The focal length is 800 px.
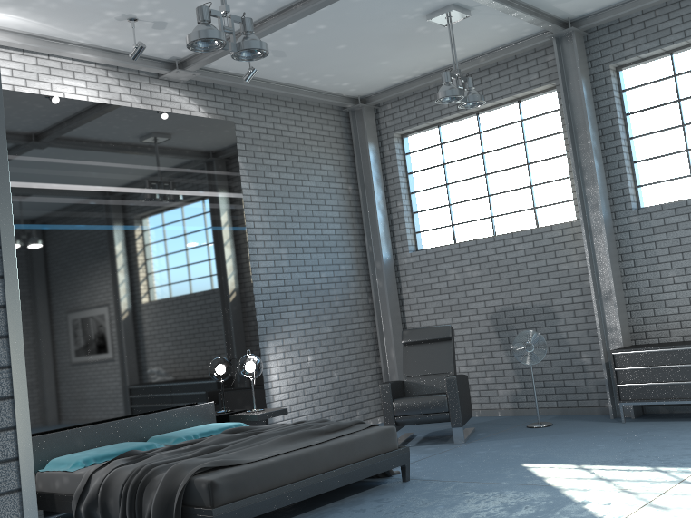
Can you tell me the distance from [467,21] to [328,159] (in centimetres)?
264

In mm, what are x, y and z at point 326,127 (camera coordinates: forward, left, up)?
(9819, 239, 1610)

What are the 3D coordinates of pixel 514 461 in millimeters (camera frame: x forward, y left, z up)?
(6393, -1335, -1597)

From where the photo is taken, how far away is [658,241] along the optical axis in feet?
25.8

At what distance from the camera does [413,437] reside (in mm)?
8272

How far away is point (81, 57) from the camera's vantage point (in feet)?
23.5

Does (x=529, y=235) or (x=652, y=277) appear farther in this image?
(x=529, y=235)

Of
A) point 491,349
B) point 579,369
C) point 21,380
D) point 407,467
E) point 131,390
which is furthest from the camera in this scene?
point 491,349

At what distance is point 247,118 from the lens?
8.85 metres

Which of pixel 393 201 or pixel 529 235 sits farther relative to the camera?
pixel 393 201

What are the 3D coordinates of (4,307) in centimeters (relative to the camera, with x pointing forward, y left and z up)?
(192, 82, -12)

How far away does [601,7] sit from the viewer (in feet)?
25.9

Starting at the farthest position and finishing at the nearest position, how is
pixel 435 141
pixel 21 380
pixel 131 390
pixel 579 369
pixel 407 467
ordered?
pixel 435 141
pixel 579 369
pixel 131 390
pixel 407 467
pixel 21 380

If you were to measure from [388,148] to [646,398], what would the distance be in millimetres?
4332

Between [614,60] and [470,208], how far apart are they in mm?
2333

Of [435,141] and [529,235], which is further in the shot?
[435,141]

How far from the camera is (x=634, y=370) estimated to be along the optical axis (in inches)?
296

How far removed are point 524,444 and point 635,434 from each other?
0.93m

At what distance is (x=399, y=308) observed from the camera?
32.3 ft

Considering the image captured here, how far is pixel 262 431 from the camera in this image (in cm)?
639

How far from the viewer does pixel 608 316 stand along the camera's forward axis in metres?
8.00

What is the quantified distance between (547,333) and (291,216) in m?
3.10

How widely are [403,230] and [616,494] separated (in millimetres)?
5359
